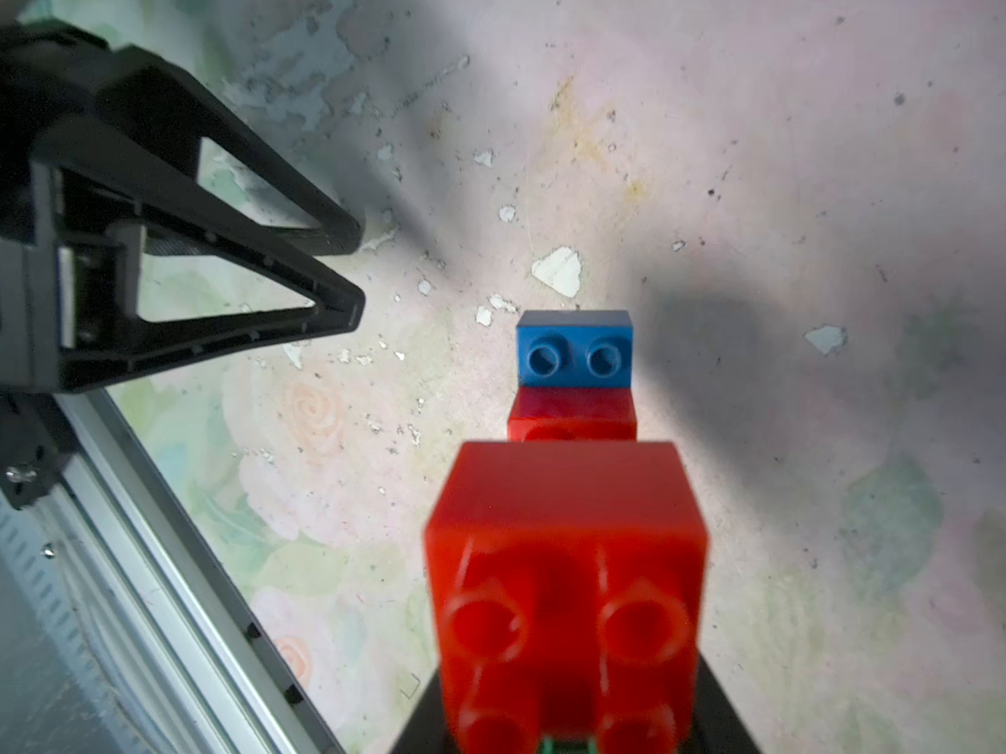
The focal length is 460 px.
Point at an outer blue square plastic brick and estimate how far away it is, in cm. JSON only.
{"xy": [573, 345], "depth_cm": 10.0}
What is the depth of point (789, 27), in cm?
15.5
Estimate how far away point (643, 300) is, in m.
0.176
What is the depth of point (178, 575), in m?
0.264
